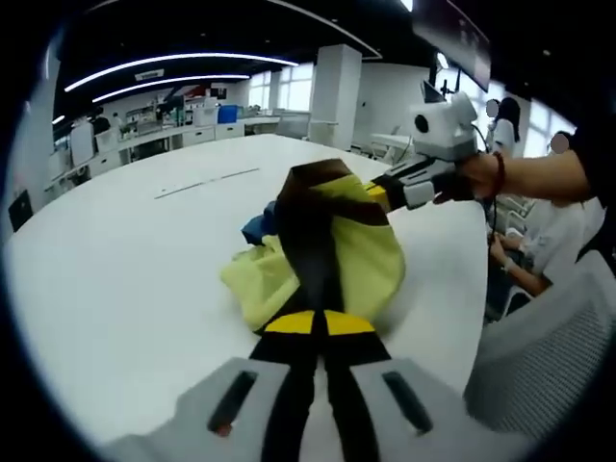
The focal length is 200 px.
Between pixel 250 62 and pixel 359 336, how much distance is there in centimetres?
670.6

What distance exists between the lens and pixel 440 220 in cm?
36.8

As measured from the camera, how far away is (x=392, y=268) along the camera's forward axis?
0.458 ft

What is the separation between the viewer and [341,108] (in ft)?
11.883

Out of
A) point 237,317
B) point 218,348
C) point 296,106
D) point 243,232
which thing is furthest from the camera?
point 296,106

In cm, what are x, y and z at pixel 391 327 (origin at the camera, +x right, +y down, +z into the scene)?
(7.0, 9.4, 16.4)

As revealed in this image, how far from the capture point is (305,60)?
414.2cm

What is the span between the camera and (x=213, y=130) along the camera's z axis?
1.934 m

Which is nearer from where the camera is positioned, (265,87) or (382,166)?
(382,166)

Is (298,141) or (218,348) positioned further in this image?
(298,141)

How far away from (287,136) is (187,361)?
9.034ft

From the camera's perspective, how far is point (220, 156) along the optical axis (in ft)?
2.088

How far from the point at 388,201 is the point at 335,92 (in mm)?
4252

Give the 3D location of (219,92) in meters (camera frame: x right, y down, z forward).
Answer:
(-2.371, -3.306, 3.742)

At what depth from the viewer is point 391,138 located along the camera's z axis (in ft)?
6.734

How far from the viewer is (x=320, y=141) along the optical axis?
12.132 ft

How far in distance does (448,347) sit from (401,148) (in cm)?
232.5

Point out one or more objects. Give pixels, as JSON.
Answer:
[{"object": "white bench", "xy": [125, 260]}]
